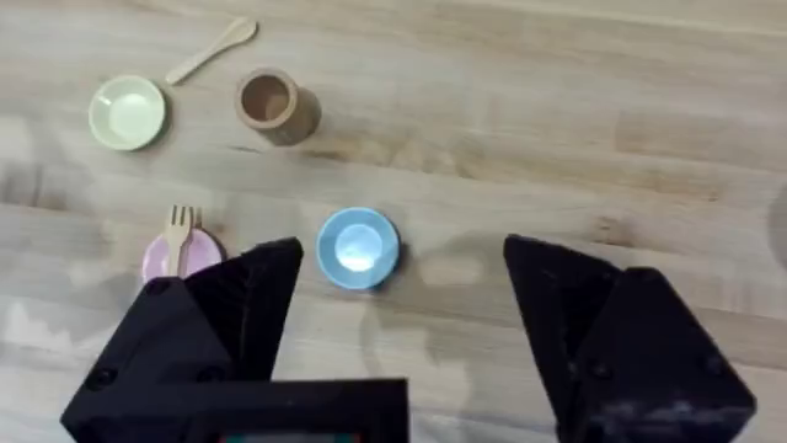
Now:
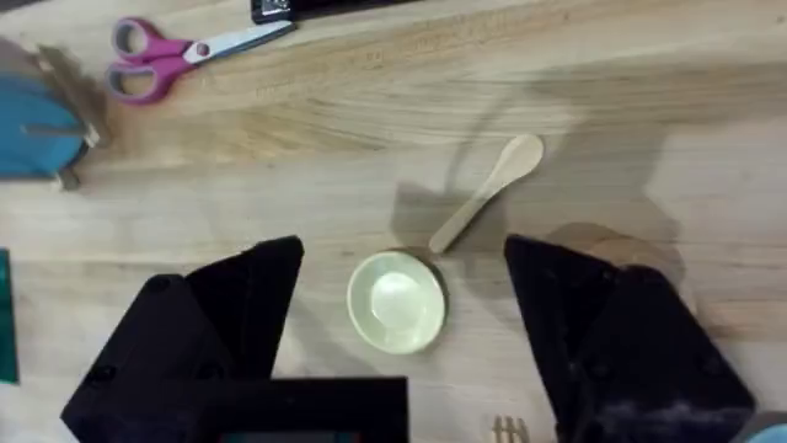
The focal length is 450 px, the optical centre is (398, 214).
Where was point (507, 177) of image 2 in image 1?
[227, 41]
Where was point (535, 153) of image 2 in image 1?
[249, 29]
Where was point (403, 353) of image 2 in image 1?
[123, 150]
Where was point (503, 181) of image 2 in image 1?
[225, 45]
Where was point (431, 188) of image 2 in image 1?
[178, 41]
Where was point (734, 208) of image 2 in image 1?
[354, 82]
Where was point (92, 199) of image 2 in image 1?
out of view
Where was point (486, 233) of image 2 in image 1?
[208, 77]
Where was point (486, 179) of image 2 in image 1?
[217, 41]
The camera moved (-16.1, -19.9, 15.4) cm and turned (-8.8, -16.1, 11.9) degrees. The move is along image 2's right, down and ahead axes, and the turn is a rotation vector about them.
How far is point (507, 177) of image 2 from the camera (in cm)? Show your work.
In image 1: (227, 41)
Lens distortion: small
Without the rotation = (227, 41) rotated by (8.8, 16.1, -11.9) degrees = (316, 0)
Disparity in x = 316 - 507 = -191 px
Pixels from centre = 316 - 398 = -82 px
Depth = (focal length * move right - pixels from centre * move ahead) / disparity = (450 * (-16.1) - (-82) * 15.4) / (-191) = (-7245 - (-1262.8)) / (-191) = -5982.2 / (-191) = 31.3 cm
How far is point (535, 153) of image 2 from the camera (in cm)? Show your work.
In image 1: (249, 29)
Lens distortion: small
Without the rotation = (249, 29) rotated by (8.8, 16.1, -11.9) degrees = (333, -19)
Disparity in x = 333 - 535 = -202 px
Pixels from centre = 333 - 398 = -65 px
Depth = (focal length * move right - pixels from centre * move ahead) / disparity = (450 * (-16.1) - (-65) * 15.4) / (-202) = (-7245 - (-1001)) / (-202) = -6244 / (-202) = 30.9 cm
